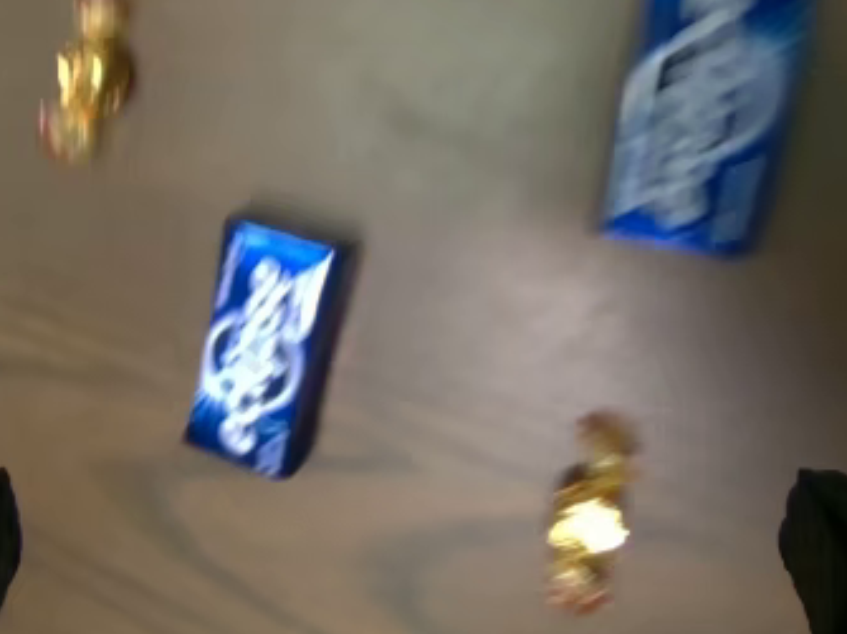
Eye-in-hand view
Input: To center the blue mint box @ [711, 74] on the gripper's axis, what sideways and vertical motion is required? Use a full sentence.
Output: Before approaching the blue mint box @ [711, 74], the arm must first move 72 millimeters right and 9 millimeters up.
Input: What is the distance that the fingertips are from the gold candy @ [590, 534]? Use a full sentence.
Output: The gap from the gripper tips to the gold candy @ [590, 534] is around 169 millimeters.
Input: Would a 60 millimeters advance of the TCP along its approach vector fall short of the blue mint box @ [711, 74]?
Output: yep
